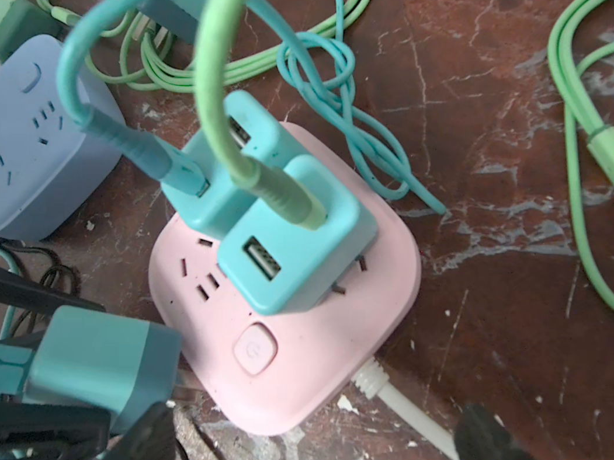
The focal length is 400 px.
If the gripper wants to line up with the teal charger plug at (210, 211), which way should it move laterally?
left
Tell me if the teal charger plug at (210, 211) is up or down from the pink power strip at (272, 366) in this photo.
up
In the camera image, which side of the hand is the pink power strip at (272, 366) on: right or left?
left
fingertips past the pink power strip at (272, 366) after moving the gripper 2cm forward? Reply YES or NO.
NO
